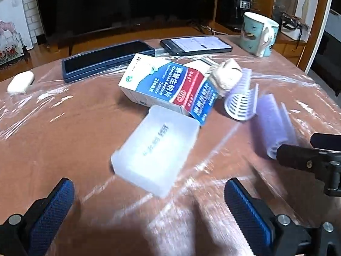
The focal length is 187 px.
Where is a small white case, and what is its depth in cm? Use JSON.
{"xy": [20, 82], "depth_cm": 26.4}
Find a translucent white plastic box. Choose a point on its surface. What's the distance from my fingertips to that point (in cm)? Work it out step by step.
Where the fingertips would meet: at (147, 179), depth ≈ 13.1 cm
Translucent white plastic box: at (154, 150), depth ≈ 16.0 cm
Ahead = object depth - fingertip depth = 16.0 - 13.1 = 2.9 cm
Right of the fingertips ≈ 0.6 cm
Down from the fingertips ≈ -1.8 cm
Straight-line distance = √(ahead² + right² + down²) = √(2.9² + 0.6² + (-1.8)²) = 3.5 cm
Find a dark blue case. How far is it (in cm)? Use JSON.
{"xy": [108, 60], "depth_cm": 27.8}
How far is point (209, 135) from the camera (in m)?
0.20
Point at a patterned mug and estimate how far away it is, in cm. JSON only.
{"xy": [259, 34], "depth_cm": 30.0}
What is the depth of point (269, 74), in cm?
29.0
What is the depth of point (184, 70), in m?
0.18
